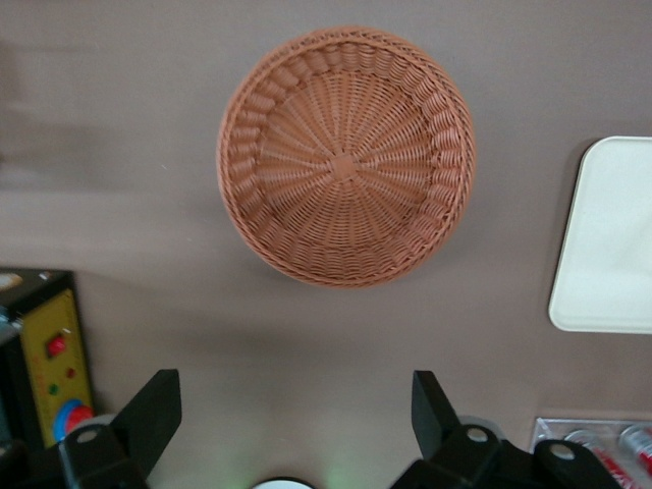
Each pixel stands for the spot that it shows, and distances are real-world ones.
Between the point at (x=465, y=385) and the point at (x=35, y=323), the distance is 59.2 cm.
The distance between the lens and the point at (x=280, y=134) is 48.1 cm.
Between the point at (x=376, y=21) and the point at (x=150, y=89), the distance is 28.1 cm.
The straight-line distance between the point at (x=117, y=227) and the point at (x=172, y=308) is 13.4 cm.
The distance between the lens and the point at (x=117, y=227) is 53.3 cm.
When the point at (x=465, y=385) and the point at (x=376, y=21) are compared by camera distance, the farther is the point at (x=465, y=385).
